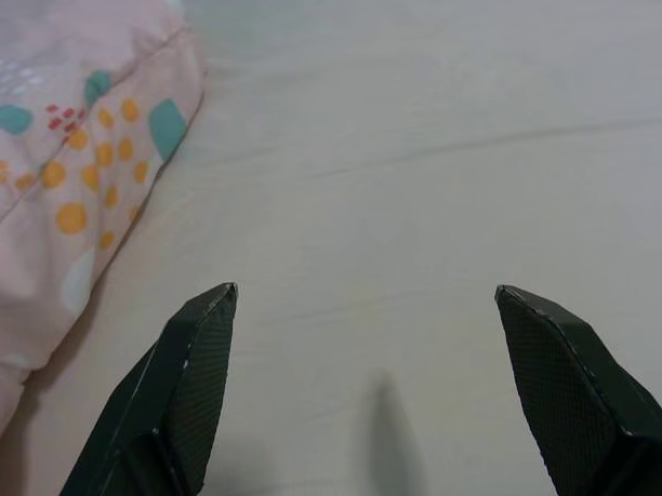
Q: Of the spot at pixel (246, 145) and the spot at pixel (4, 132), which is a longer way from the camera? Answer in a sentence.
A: When the spot at pixel (246, 145) and the spot at pixel (4, 132) are compared by camera distance, the farther is the spot at pixel (246, 145).
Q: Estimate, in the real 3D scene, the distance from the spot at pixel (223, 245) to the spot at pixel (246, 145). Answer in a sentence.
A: The distance of the spot at pixel (223, 245) from the spot at pixel (246, 145) is about 9.8 centimetres.
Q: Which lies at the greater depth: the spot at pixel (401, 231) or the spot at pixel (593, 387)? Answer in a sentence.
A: Comparing the spot at pixel (593, 387) and the spot at pixel (401, 231), the more distant object is the spot at pixel (401, 231).
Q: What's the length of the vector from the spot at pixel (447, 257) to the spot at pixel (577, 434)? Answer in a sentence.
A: The vector from the spot at pixel (447, 257) to the spot at pixel (577, 434) has a length of 15.6 centimetres.
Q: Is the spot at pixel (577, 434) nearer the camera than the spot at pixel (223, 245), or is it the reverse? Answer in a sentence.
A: For the spot at pixel (577, 434) versus the spot at pixel (223, 245), closer to the camera is the spot at pixel (577, 434).
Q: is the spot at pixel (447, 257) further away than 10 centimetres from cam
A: Yes.
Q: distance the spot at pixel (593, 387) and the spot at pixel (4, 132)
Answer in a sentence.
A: The spot at pixel (4, 132) lies at a distance from the spot at pixel (593, 387) of about 26.7 centimetres.
